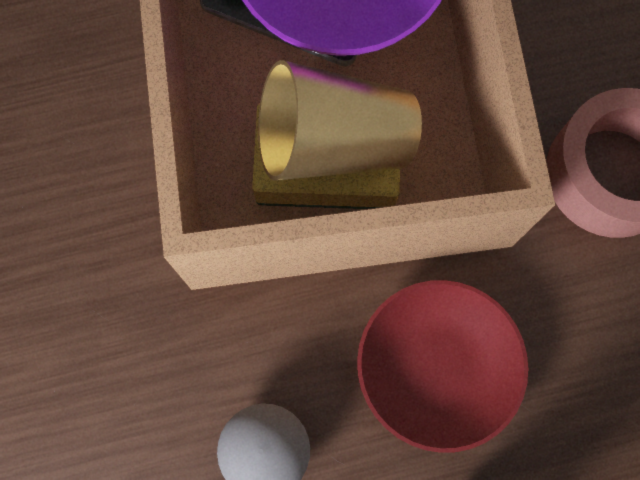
Prompt: Is the distance from the camera to the cup located at (333, 124) smaller than the distance from the camera to the bowl located at (442, 366)? True or false?
Response: True

Prompt: Please tell me whether point (240, 242) or point (452, 167) is farther from the camera.
Response: Point (452, 167)

Prompt: Could you work out the distance between the cup located at (333, 124) and the bowl located at (442, 366)?
Response: 21.3 centimetres

Prompt: From the camera, how far is the ball located at (263, 445)?
Response: 54.3 centimetres

Prompt: Using depth, how far is the ball located at (263, 445) from point (240, 242)?
Response: 14.0 centimetres

Prompt: How far from the camera would you say point (350, 130) is?
Response: 53.9 centimetres

Prompt: Depth reading at point (294, 67)?
Response: 53.5 centimetres

